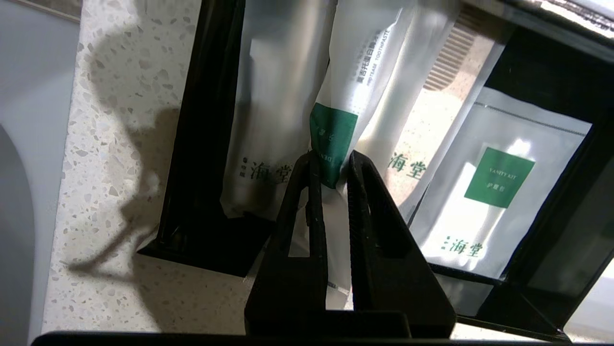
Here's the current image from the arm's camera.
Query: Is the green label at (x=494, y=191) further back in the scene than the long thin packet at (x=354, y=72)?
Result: yes
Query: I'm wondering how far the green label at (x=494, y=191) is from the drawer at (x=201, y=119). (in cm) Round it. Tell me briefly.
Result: I get 15 cm.
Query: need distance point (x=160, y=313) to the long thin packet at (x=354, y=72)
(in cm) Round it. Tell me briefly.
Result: 18 cm or so.
